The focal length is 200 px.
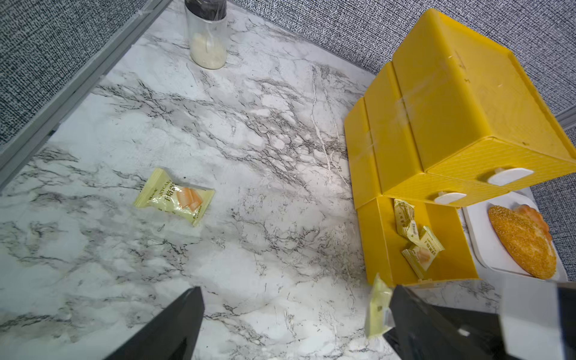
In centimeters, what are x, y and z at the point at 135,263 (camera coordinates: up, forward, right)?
(-9.0, 24.1, -19.1)

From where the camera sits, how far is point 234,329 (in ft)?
0.812

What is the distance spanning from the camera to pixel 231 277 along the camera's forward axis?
10.55 inches

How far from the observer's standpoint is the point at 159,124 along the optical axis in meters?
0.314

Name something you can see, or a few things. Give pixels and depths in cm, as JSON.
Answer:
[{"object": "bottom drawer", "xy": [373, 237], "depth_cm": 31.9}]

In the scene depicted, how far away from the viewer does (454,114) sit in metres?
0.218

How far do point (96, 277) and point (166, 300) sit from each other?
0.257 feet

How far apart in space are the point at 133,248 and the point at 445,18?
0.490 metres

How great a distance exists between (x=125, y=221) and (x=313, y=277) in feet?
0.859

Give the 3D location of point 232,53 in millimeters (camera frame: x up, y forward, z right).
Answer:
(257, 427, -131)

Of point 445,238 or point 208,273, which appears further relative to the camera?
point 445,238

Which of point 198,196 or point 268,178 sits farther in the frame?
point 268,178

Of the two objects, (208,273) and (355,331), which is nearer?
(208,273)

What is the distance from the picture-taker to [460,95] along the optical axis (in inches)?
8.45

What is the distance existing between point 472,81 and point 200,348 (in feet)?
1.369

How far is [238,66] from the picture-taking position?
16.47 inches

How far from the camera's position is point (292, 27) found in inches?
21.78

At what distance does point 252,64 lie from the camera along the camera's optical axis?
435 millimetres
